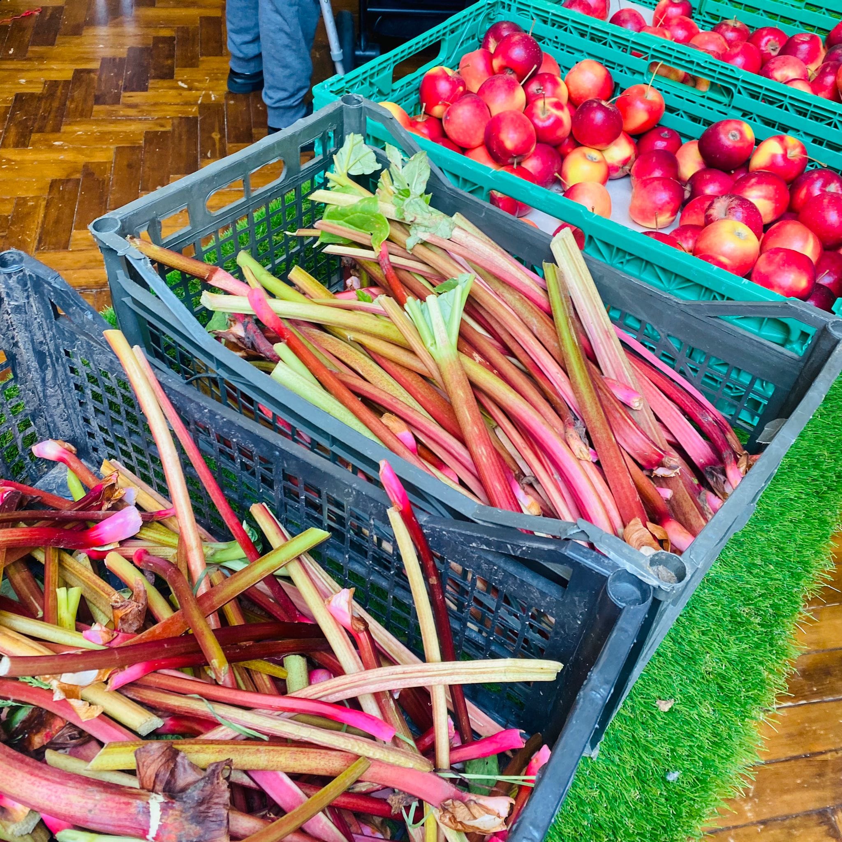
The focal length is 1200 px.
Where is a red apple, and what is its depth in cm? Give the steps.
Location: (729, 244)
Edges: (702, 232), (757, 256)
Size in the image = √((757 - 702)² + (256 - 232)²) = 60 px
True size ≈ 7.2 cm
Distance = focal length × true size / size in the image = 1200 × 7.2 / 60 = 144.0 cm
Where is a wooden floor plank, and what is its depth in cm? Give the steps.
Location: (59, 215)
Edges: (49, 250), (68, 179)
Size in the image = √((68 - 49)² + (250 - 179)²) = 73 px
True size ≈ 12.0 cm
Distance = focal length × true size / size in the image = 1200 × 12.0 / 73 = 197.3 cm
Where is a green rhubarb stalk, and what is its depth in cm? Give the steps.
Location: (597, 417)
Edges: (544, 264), (640, 547)
Size in the image = √((640 - 544)² + (547 - 264)²) = 299 px
True size ≈ 28.6 cm
Distance = focal length × true size / size in the image = 1200 × 28.6 / 299 = 114.8 cm
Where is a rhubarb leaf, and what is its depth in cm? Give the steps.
Location: (358, 221)
Edges: (325, 220), (388, 221)
Size in the image = √((388 - 325)² + (221 - 220)²) = 63 px
True size ≈ 6.7 cm
Distance = focal length × true size / size in the image = 1200 × 6.7 / 63 = 127.6 cm
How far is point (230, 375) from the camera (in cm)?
111.0
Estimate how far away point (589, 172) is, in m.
1.572
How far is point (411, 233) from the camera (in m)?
1.287
